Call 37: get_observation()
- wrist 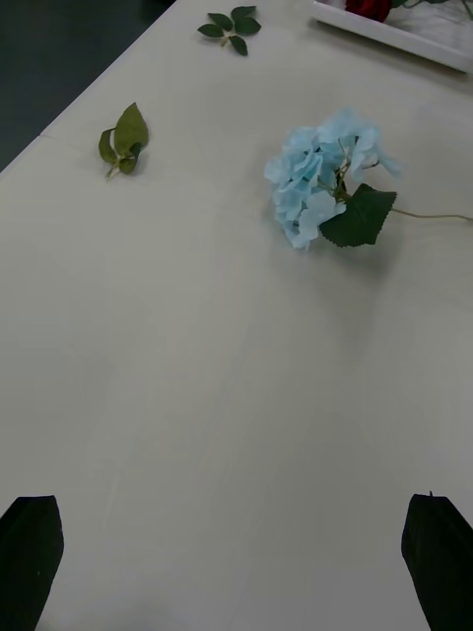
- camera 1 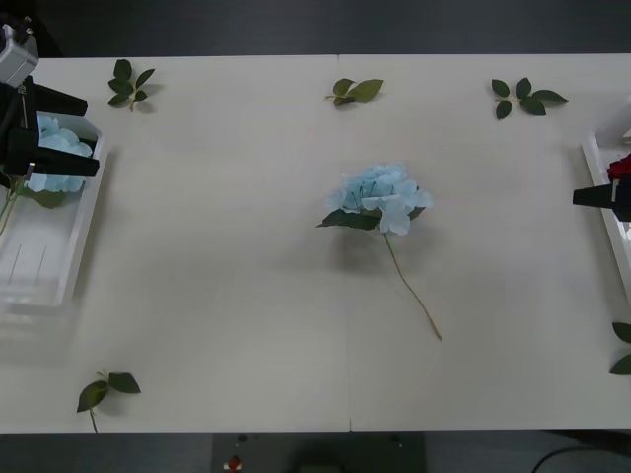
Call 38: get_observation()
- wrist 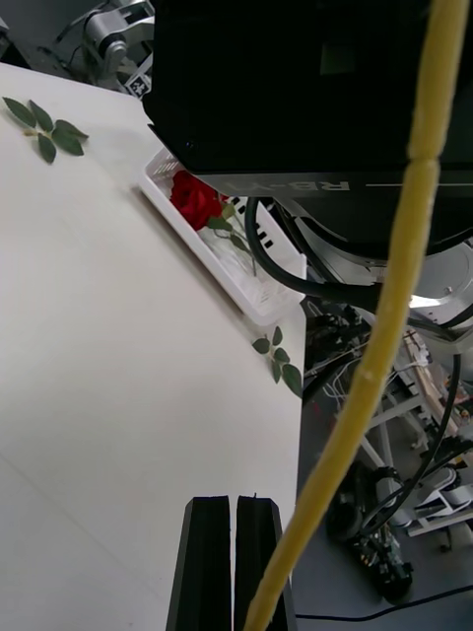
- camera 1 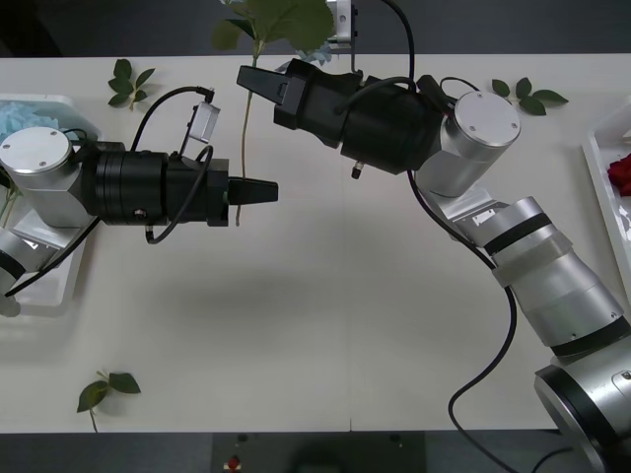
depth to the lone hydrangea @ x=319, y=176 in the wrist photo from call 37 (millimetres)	428
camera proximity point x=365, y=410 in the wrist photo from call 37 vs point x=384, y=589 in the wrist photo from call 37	point x=384, y=589 in the wrist photo from call 37
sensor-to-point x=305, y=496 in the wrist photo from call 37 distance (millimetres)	348
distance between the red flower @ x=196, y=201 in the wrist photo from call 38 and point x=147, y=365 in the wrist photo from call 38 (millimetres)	409
